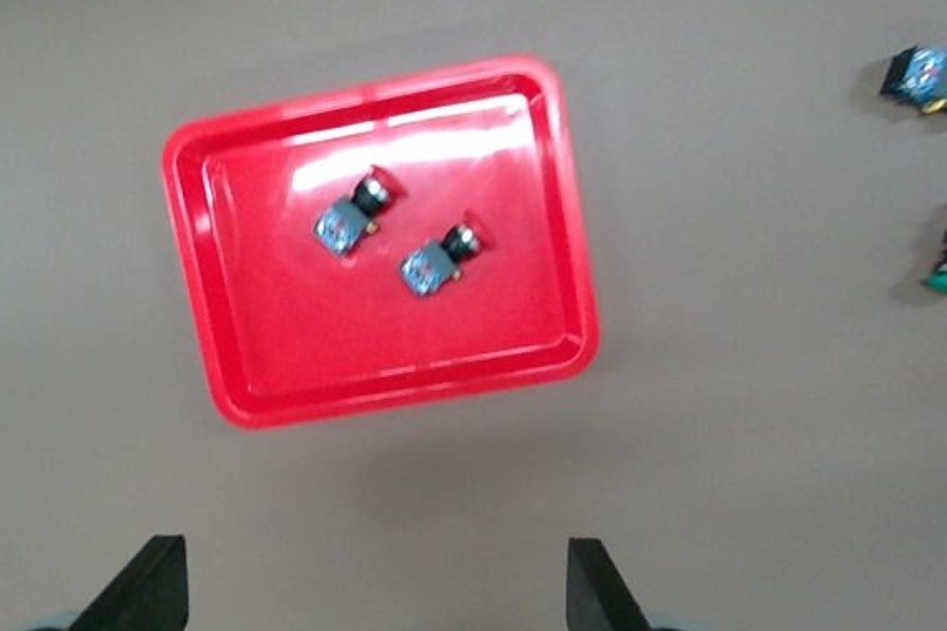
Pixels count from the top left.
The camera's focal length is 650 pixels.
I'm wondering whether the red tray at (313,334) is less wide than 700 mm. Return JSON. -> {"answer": true}
